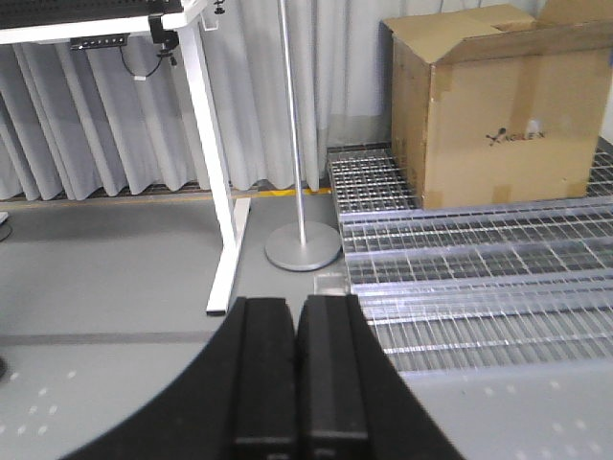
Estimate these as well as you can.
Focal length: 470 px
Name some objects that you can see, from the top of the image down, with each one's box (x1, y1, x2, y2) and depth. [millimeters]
cardboard box: [384, 0, 613, 209]; 1272 mm
metal pole stand: [265, 0, 341, 271]; 1652 mm
white standing desk: [0, 0, 250, 314]; 1620 mm
gray curtain: [0, 0, 507, 199]; 1929 mm
metal grate platform: [329, 150, 613, 375]; 1286 mm

